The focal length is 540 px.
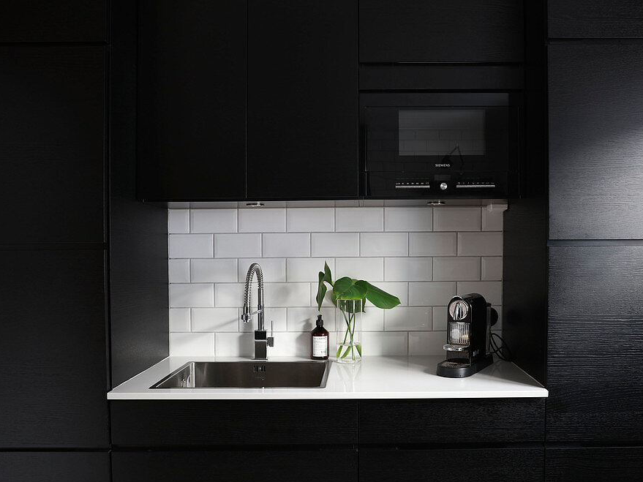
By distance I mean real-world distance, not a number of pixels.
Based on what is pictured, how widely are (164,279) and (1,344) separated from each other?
25.3 inches

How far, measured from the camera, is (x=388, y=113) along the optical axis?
189cm

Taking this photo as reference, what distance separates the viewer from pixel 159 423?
5.52ft

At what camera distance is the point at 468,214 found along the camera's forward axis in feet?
7.31

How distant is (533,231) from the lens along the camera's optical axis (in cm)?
183

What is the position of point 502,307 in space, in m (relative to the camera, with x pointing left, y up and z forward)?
(-0.75, -0.27, 2.20)

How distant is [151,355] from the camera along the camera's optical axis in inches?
80.2

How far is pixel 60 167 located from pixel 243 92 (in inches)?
25.3

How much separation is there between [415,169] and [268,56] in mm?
643

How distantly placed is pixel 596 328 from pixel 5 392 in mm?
1877

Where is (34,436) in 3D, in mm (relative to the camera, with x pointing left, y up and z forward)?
(900, -613, 1700)

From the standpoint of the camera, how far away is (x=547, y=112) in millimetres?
1722

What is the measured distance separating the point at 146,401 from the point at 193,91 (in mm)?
1044

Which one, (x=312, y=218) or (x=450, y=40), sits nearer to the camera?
(x=450, y=40)

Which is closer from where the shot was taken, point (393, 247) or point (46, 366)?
point (46, 366)

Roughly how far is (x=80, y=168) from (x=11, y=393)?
29.1 inches

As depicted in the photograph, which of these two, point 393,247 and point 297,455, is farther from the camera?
point 393,247

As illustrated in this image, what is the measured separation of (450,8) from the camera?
1867 millimetres

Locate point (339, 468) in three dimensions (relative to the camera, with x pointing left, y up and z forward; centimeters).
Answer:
(-6, -71, 168)

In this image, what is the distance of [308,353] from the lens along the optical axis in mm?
2236

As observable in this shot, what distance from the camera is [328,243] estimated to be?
2238 mm
